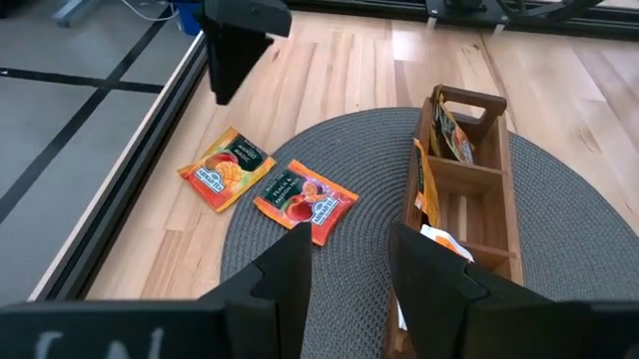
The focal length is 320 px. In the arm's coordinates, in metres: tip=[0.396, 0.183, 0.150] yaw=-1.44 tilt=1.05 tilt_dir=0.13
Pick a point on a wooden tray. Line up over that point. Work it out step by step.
Wooden tray: at (464, 189)
Spot straight below the gripper: (337, 351)
Offset right in the picture ≈ 0.120 m
Offset up in the picture ≈ 0.131 m
Picture right, in the arm's axes = (cos(yaw), sin(yaw)) = (cos(-1.44), sin(-1.44)) = (0.130, -0.991)
Picture up, in the arm's axes = (-sin(yaw), cos(yaw)) = (0.991, 0.130)
Move = offset right · picture right + offset up · picture up = 0.120 · (0.130, -0.991) + 0.131 · (0.991, 0.130) = (0.145, -0.102) m
Target = tip + move = (0.396, 0.183) + (0.145, -0.102) = (0.541, 0.081) m
Distance to move = √(0.145² + (-0.102)²) = 0.177 m
Lined up before the move (within 0.02 m)? 0.177 ≥ 0.02, so no
